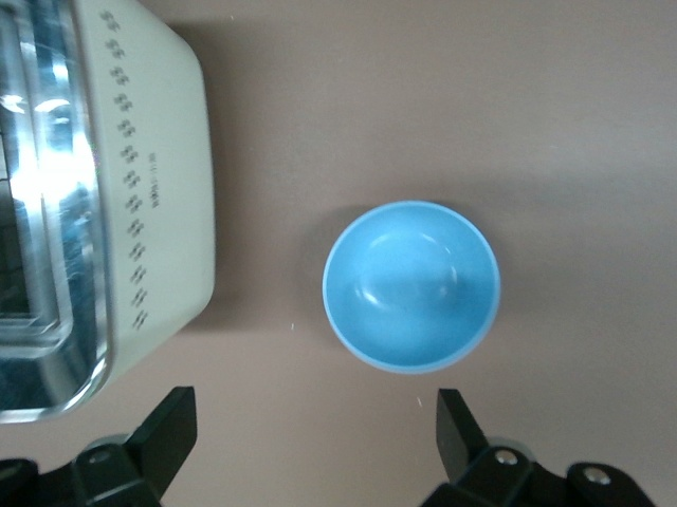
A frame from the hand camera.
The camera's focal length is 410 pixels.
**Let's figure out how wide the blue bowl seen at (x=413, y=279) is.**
About 13.6 centimetres.

